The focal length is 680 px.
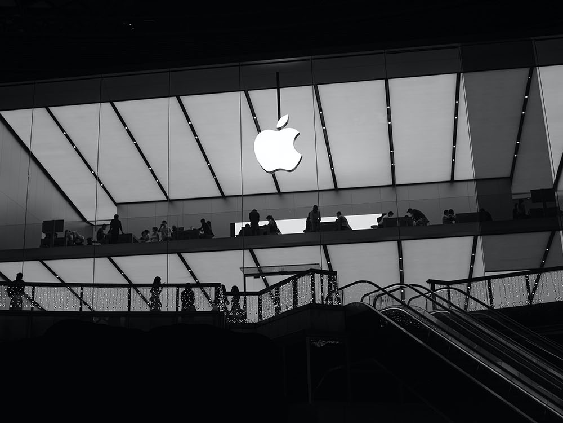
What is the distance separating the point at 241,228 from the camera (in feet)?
76.4

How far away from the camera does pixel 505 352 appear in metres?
10.6

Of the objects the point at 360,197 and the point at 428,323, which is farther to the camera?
the point at 360,197

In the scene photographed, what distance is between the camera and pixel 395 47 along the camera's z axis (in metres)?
22.7

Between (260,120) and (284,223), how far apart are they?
3928 mm

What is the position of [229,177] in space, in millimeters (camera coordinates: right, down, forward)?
(-1941, -1268, 25222)

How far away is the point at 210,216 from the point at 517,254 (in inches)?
406

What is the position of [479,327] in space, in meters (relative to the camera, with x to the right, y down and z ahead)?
(3.55, 2.08, 12.11)

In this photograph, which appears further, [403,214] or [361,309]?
[403,214]

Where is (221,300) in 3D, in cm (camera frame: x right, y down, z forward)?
(-153, 226, 1728)

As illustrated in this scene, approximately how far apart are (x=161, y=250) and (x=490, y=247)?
1072 centimetres

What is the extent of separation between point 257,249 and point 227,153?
4170mm

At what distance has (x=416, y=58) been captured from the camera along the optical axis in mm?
22852

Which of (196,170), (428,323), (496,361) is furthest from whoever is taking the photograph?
(196,170)

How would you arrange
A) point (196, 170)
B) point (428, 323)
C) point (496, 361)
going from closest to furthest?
1. point (496, 361)
2. point (428, 323)
3. point (196, 170)

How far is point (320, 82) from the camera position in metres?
23.7

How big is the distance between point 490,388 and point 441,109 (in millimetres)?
15935

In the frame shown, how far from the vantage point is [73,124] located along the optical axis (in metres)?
24.8

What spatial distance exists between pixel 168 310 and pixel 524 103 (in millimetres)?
13788

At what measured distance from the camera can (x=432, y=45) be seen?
2251cm

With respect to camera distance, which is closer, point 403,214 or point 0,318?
point 0,318

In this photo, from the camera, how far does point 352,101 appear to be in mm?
24105

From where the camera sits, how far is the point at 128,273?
23399 mm
